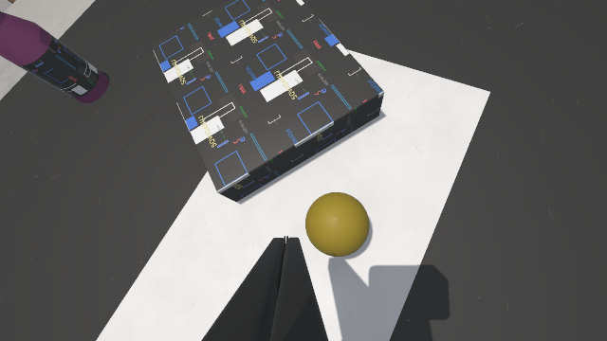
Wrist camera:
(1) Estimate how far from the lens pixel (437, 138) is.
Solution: Roughly 26.3 cm
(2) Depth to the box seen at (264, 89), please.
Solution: Roughly 26.3 cm
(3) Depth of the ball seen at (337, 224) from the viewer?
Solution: Roughly 19.6 cm
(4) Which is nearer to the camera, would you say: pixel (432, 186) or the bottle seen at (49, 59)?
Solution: Pixel (432, 186)
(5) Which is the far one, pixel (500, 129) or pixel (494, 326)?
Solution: Pixel (500, 129)
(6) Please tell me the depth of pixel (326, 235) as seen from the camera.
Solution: Roughly 19.8 cm
